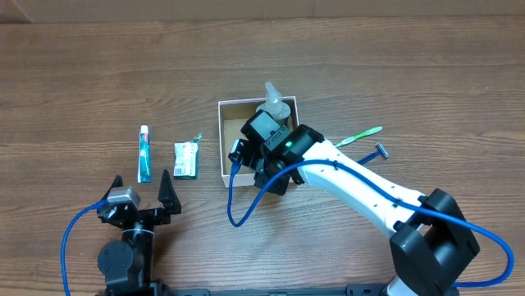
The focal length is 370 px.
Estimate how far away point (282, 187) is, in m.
0.749
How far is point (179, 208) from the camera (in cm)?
72.9
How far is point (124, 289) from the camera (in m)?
0.616
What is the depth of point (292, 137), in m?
0.591
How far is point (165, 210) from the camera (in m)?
0.723
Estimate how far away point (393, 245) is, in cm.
43.7
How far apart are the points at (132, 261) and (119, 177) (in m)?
0.223
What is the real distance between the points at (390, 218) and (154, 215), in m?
0.417
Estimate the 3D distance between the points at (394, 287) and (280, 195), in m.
0.261
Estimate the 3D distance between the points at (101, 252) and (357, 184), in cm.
40.5
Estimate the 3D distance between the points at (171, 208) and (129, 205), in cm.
7.5
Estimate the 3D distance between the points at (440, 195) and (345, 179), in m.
0.119
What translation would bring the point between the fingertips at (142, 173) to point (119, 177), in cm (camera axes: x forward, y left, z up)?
0.2, 4.7, -0.7
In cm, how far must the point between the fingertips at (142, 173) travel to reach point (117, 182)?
5.0
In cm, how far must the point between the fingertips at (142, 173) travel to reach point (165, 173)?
5.5
